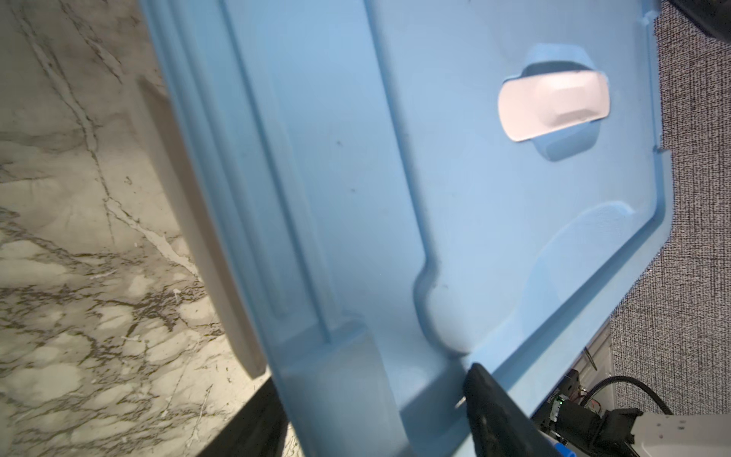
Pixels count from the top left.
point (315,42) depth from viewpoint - 6 cm.
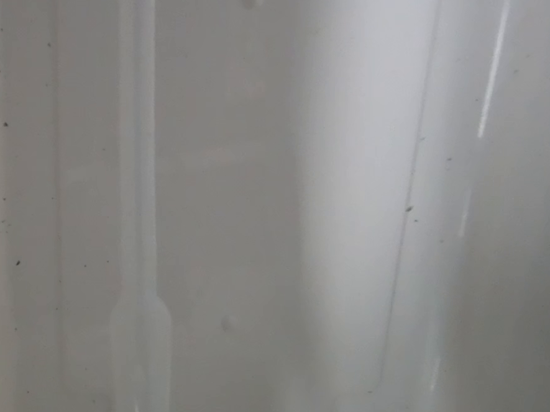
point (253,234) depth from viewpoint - 17 cm.
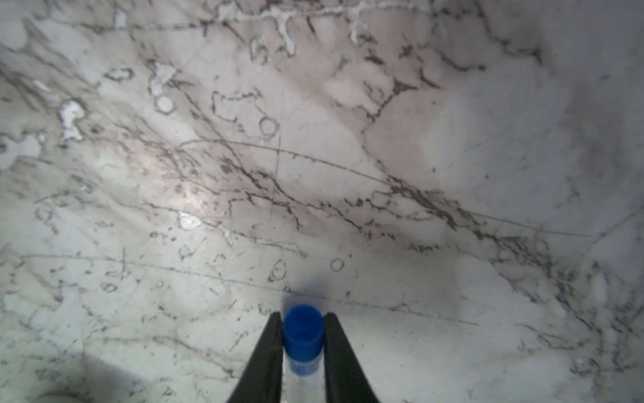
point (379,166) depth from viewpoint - 8 cm.
